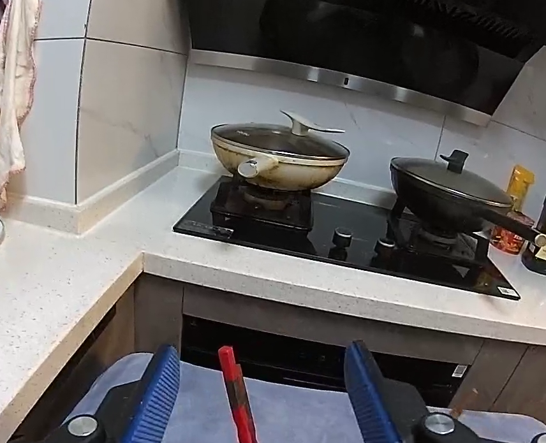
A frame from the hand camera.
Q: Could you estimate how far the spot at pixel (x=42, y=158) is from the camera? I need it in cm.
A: around 62.1 cm
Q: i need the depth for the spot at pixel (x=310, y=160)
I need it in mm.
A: around 786 mm
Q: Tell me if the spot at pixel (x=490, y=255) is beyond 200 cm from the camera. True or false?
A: false
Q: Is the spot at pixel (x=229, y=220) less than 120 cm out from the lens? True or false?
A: true
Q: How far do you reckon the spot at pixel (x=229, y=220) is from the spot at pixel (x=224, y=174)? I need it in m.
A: around 0.384 m
